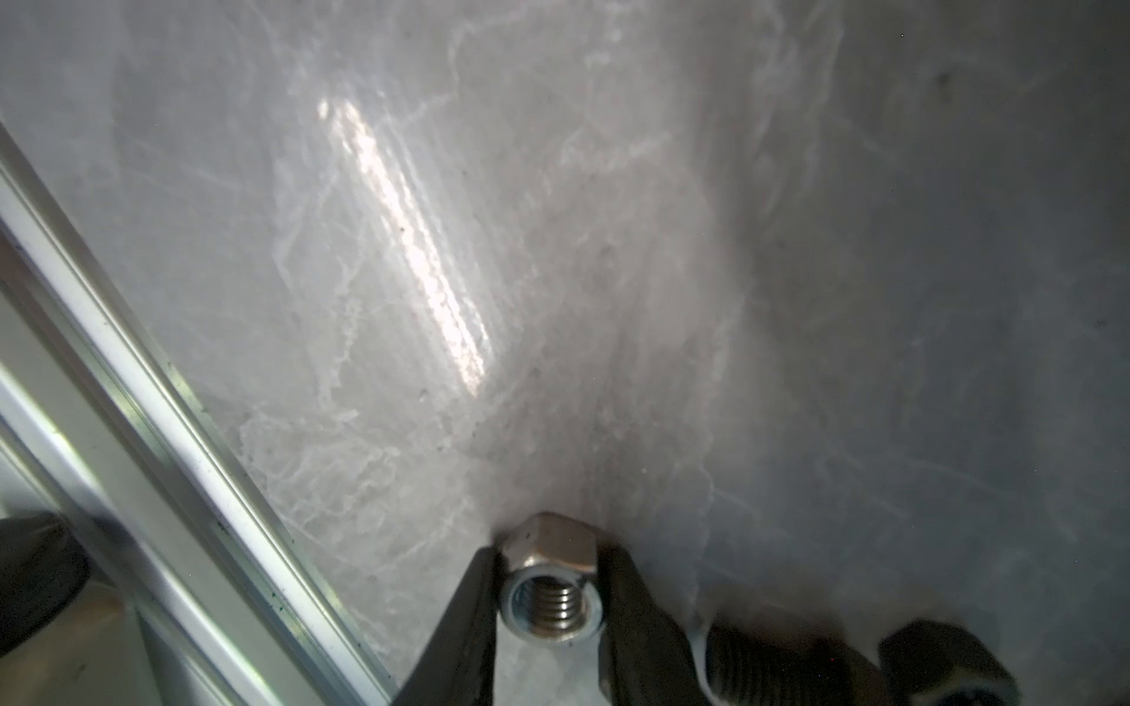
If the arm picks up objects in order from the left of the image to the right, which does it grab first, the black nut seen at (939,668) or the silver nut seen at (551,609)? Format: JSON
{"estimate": "the silver nut"}
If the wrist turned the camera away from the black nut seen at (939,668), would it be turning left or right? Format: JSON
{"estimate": "left"}
